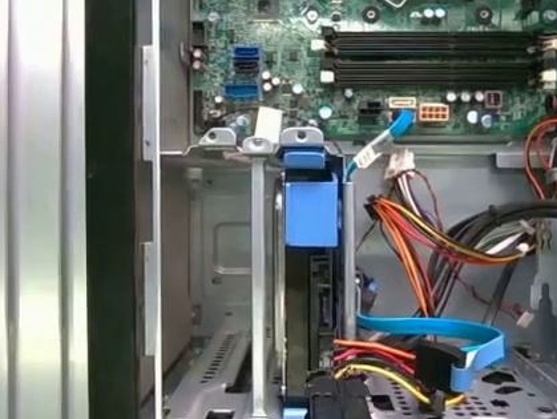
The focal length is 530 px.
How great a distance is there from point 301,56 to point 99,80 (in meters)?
0.182

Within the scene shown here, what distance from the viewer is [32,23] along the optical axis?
0.386 m

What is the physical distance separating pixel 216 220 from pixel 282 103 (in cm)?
9.6

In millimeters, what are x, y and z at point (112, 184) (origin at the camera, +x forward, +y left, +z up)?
(205, 64, 10)

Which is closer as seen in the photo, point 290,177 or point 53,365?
point 290,177

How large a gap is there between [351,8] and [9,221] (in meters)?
0.290

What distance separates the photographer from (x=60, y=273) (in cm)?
39.3

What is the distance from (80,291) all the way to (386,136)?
24.9 centimetres

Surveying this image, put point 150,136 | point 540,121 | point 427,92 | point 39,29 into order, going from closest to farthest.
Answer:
1. point 150,136
2. point 540,121
3. point 427,92
4. point 39,29

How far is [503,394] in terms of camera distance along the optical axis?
0.301 metres

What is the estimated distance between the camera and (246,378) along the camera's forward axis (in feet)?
0.928

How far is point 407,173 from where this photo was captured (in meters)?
0.347

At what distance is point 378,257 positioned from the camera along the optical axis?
37.1 cm

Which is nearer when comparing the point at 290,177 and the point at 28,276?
the point at 290,177

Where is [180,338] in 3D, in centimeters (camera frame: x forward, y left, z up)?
(32.9, 6.0, -7.9)

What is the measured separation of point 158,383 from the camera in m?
0.214

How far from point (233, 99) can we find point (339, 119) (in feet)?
0.242

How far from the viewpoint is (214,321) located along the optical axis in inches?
15.00

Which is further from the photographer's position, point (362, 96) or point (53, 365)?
point (53, 365)

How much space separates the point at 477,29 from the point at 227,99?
0.176 metres

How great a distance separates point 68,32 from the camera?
38.6 centimetres

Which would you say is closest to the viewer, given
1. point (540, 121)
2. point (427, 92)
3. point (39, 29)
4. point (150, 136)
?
point (150, 136)

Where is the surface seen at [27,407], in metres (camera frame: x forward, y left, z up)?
(0.398, 0.186, -0.147)
